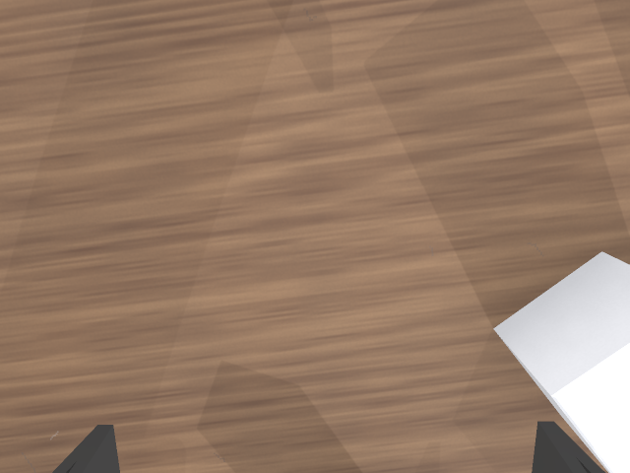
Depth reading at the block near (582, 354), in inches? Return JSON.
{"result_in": 5.4}
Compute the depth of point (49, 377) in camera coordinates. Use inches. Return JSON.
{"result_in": 7.0}
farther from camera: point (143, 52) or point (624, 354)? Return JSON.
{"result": "point (143, 52)"}
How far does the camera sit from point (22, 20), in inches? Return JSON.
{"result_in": 5.9}
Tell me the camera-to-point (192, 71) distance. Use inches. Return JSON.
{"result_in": 6.0}
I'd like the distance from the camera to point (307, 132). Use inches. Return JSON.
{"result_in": 6.2}
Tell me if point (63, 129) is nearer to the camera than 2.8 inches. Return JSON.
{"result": false}
